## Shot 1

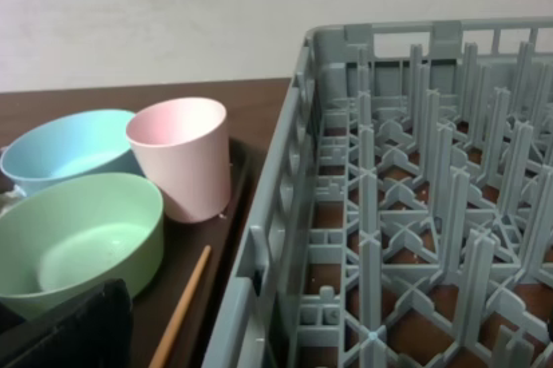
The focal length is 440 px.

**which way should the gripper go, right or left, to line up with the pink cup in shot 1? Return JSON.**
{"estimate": "left"}

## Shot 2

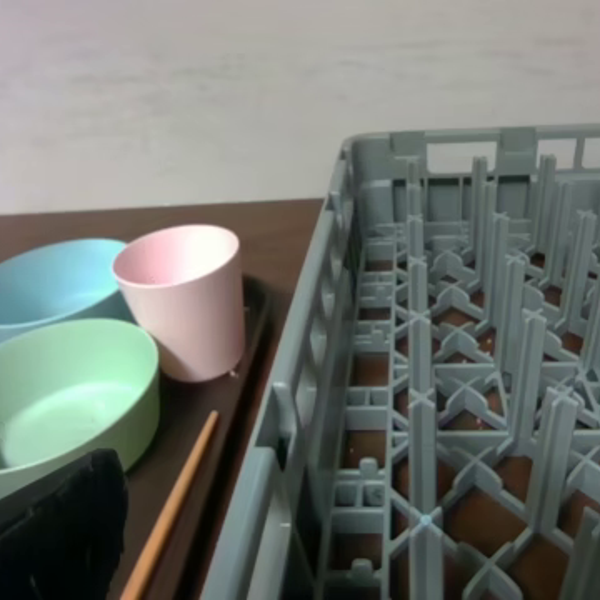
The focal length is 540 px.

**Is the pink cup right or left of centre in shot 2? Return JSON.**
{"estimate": "left"}

